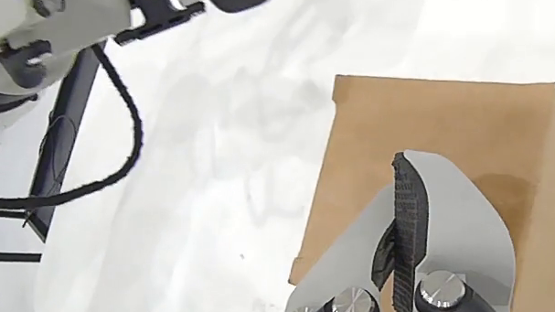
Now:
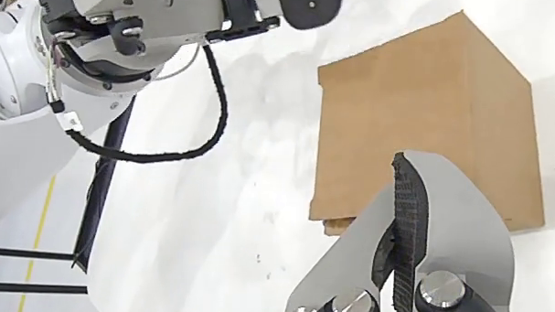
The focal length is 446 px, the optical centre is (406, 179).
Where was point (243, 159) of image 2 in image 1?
[228, 207]
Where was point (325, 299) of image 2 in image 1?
on the gripper
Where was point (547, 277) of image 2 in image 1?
out of view
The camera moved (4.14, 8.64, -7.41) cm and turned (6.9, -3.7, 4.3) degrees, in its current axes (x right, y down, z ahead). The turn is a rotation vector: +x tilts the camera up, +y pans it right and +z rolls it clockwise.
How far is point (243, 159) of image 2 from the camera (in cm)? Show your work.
Match in image 1: (228, 207)
Lens distortion: small
With the camera's turn undone = (228, 207) rotated by (-6.9, 3.7, -4.3) degrees = (263, 272)
Disparity in y = 272 - 159 = 113 px
Pixels from centre = 272 - 179 = 93 px
Depth = (focal length * move down - pixels from centre * move ahead) / disparity = (446 * 8.64 - 93 * (-7.41)) / 113 = (3853.44 - (-689.13)) / 113 = 4542.57 / 113 = 40.2 cm
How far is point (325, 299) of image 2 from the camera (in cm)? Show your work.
Match in image 1: it moves with the camera, so can't triangulate
Depth: about 9.3 cm
